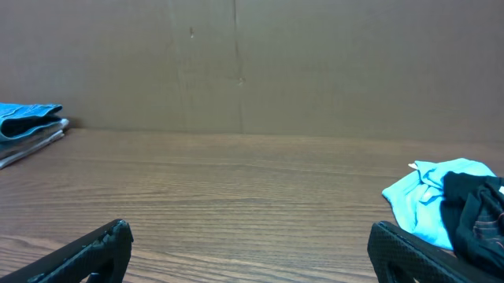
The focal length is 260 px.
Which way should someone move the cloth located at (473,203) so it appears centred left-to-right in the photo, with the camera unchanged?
left
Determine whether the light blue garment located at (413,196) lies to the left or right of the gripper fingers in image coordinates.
right
